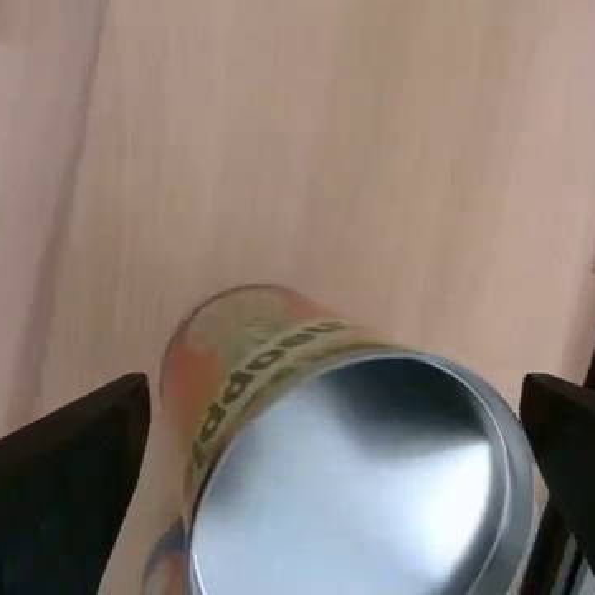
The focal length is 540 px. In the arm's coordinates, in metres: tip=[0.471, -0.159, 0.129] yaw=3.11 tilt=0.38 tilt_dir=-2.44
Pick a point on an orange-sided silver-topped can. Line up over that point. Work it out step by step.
Orange-sided silver-topped can: pixel (357, 465)
Going straight down, the gripper lands at: (345, 392)
Offset right in the picture ≈ 0.001 m
Offset up in the picture ≈ -0.015 m
Picture right, in the arm's axes = (cos(yaw), sin(yaw)) = (cos(3.11), sin(3.11)) = (-1.000, 0.032)
Picture up, in the arm's axes = (-sin(yaw), cos(yaw)) = (-0.032, -1.000)
Move = offset right × picture right + offset up × picture up = 0.001 × (-1.000, 0.032) + (-0.015) × (-0.032, -1.000) = (-0.001, 0.015) m
Target = tip + move = (0.471, -0.159) + (-0.001, 0.015) = (0.470, -0.144) m
Length of the move = √((-0.001)² + 0.015²) = 0.015 m
Already lined up (within 0.02 m)? 0.015 < 0.02, so yes
